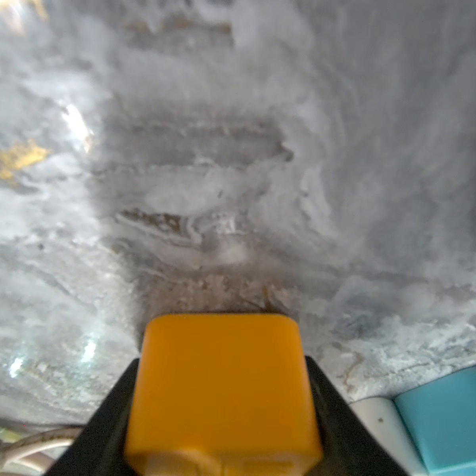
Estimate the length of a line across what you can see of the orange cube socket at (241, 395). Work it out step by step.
Real span ≈ 4.7 cm
Opposite edges: (133, 395), (311, 395)
Span in the image = 311 - 133 = 178 px
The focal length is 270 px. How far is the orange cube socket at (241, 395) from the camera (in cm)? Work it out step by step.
Depth = focal length · real span / span in the image = 270 · 4.7 / 178 = 7.1 cm
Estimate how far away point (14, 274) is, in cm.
6.6
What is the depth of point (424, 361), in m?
0.120
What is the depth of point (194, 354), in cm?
7.3
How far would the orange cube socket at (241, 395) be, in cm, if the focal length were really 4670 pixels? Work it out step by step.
Depth = focal length · real span / span in the image = 4670 · 4.7 / 178 = 123.3 cm
